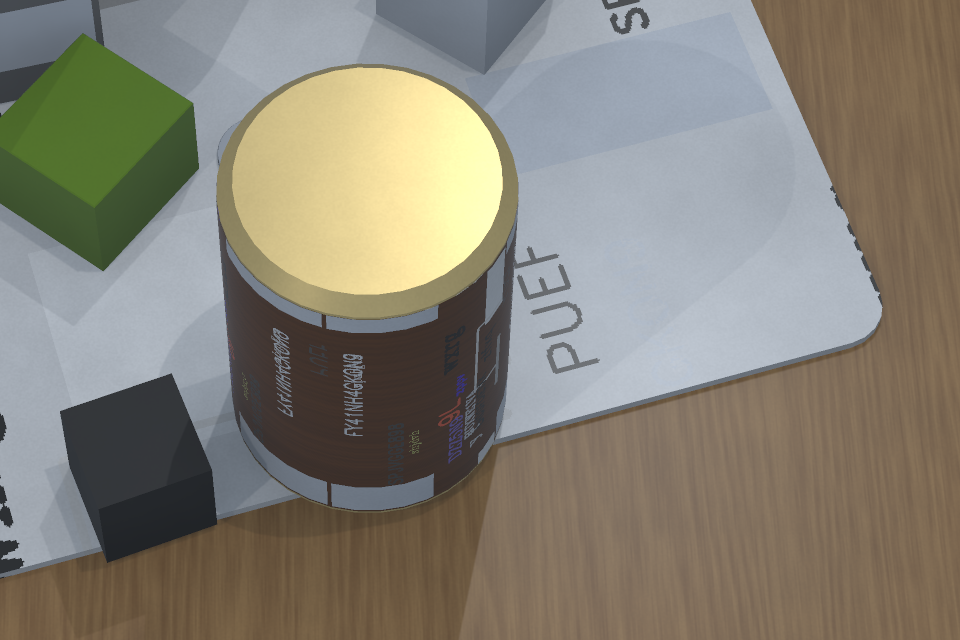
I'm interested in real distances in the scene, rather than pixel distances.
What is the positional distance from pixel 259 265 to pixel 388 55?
17.7cm

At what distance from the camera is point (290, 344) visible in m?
0.815

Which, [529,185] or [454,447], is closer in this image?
[454,447]

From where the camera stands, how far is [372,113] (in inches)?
32.25

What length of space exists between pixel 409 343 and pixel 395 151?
0.048 meters

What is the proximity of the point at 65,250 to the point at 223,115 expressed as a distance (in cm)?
6.2

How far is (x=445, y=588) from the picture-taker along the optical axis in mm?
879

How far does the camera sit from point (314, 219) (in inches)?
31.62

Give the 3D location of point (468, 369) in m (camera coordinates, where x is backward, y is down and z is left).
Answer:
(-0.836, 0.012, 0.003)

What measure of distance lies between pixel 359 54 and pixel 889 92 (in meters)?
0.154

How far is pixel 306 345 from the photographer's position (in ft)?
2.662

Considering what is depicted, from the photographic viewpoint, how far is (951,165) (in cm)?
95.1

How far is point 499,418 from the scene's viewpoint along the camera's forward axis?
88.9 centimetres

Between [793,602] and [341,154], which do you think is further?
[793,602]

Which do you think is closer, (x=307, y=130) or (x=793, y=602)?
(x=307, y=130)

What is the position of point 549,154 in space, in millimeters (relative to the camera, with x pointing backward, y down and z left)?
(-946, -47, -20)

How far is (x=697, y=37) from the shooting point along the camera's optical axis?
38.11 inches

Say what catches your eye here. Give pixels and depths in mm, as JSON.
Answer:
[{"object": "block", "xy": [95, 151], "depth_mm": 903}, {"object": "can", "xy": [368, 284], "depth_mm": 794}]
